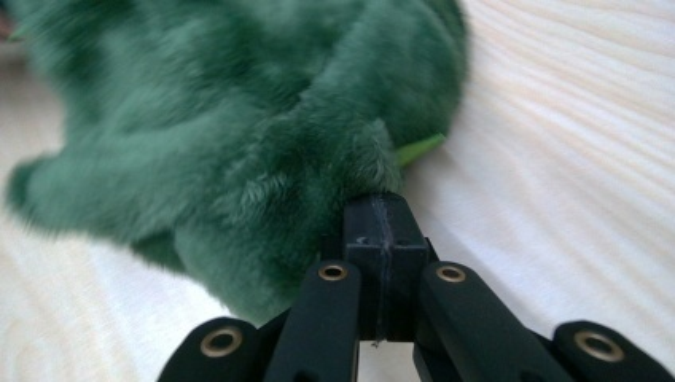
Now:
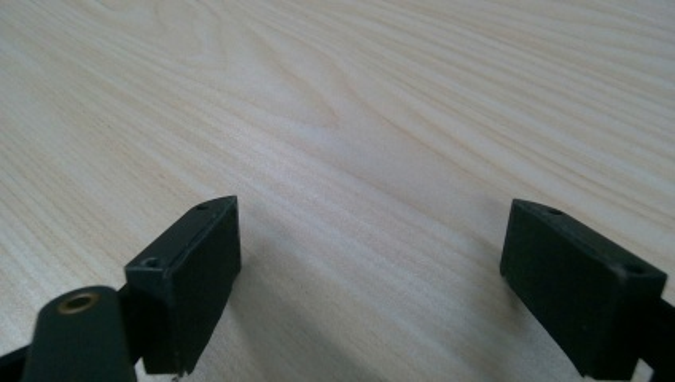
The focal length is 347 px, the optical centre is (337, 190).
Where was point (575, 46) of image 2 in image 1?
out of view
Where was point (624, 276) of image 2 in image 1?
on the gripper
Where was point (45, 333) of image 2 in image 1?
on the gripper
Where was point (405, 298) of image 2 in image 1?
out of view
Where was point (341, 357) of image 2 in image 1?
out of view
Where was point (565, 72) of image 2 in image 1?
out of view
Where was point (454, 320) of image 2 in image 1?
out of view
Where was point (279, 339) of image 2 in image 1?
out of view
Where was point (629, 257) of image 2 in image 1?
on the gripper
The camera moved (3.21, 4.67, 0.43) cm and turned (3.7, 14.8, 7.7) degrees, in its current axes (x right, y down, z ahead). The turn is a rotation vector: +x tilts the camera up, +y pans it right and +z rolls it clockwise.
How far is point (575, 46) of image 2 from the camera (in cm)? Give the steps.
Match in image 1: out of view, so can't triangulate
Depth by eye ≈ 15.1 cm
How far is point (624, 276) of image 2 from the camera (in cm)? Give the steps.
Match in image 1: it moves with the camera, so can't triangulate
Depth by eye ≈ 5.8 cm
